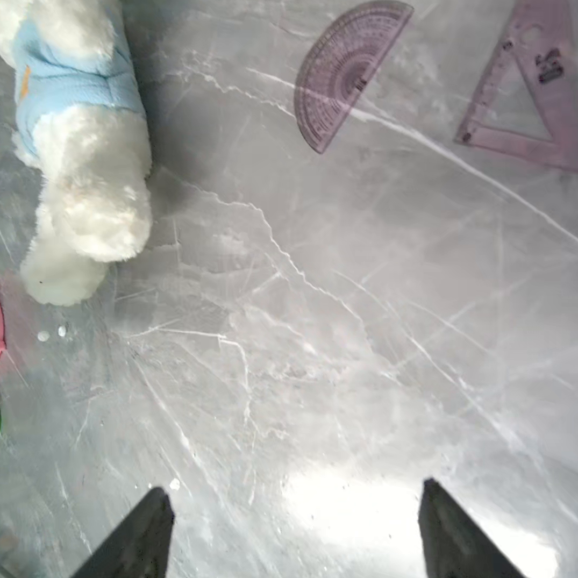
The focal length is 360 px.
how far is the ruler located at (535, 43) away from the gripper tips
Roughly is fine. Don't use digits.
=> two hundred fifty millimetres
how far is the purple protractor located at (352, 45) away from the gripper tips
Roughly is fine. Don't use digits.
=> two hundred seventy-three millimetres
